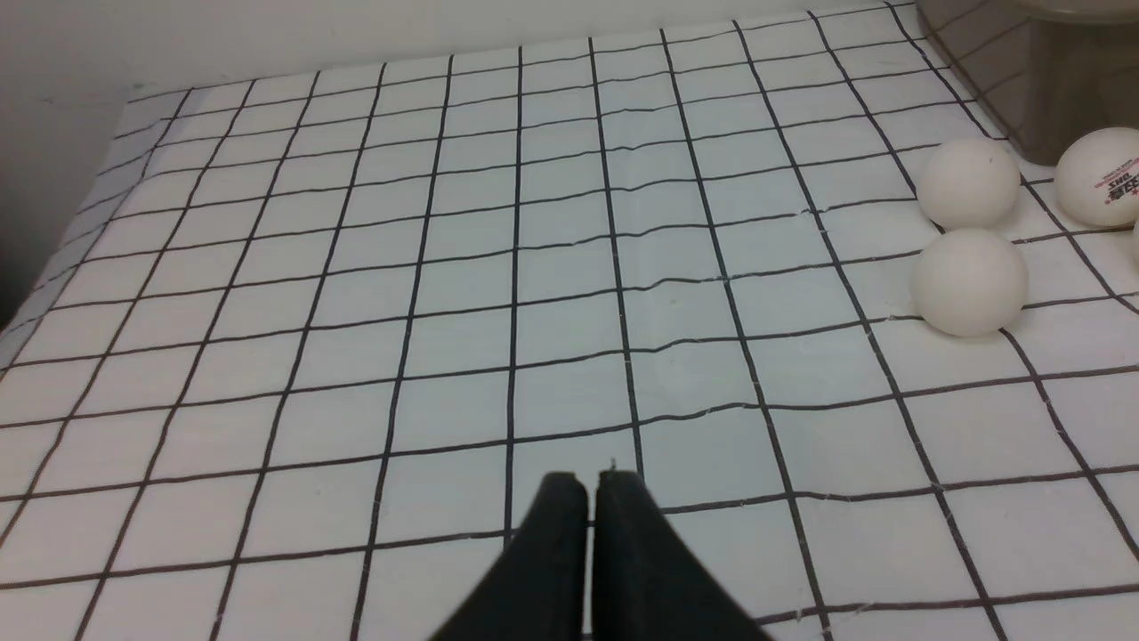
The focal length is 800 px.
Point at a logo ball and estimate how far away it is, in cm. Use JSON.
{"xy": [1104, 177], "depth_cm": 30.1}
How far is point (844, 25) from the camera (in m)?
0.479
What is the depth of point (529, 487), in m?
0.266
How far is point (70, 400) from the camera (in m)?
0.327
